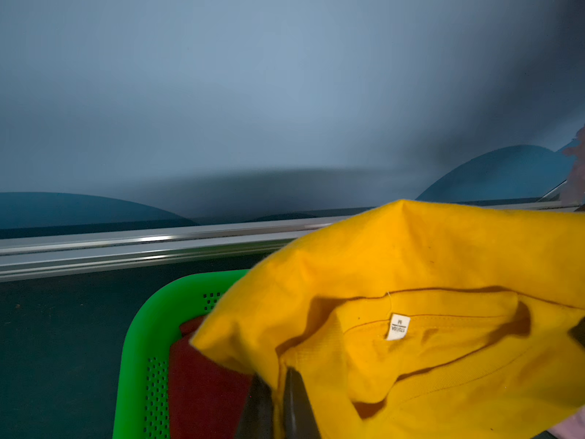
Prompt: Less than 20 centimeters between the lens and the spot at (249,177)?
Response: no

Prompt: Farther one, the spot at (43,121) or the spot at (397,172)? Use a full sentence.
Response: Of the spot at (43,121) and the spot at (397,172), the more distant from the viewpoint is the spot at (397,172).

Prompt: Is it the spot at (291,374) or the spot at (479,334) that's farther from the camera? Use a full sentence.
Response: Given the spot at (291,374) and the spot at (479,334), the farther one from the lens is the spot at (479,334).

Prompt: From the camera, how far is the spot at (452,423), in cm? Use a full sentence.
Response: The distance from the camera to the spot at (452,423) is 19.9 centimeters.

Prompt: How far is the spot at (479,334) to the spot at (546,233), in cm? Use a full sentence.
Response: The segment joining the spot at (479,334) and the spot at (546,233) has a length of 8.9 centimeters.

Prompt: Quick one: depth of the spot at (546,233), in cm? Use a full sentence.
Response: Measured from the camera, the spot at (546,233) is 15.3 centimeters away.

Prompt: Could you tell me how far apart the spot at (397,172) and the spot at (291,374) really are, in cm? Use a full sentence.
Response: In the real scene, the spot at (397,172) and the spot at (291,374) are separated by 36.4 centimeters, point to point.

